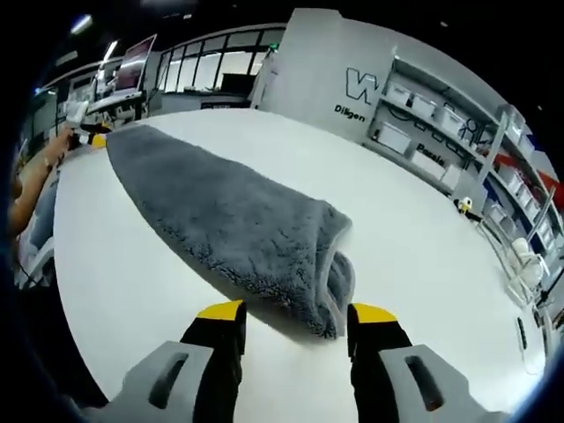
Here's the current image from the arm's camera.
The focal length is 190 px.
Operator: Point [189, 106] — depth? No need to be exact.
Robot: around 74in
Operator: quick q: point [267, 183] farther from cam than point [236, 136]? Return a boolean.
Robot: false
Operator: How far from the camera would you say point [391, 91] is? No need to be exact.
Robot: around 60in
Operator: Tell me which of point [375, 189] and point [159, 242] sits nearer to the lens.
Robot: point [159, 242]
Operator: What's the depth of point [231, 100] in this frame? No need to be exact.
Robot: around 86in
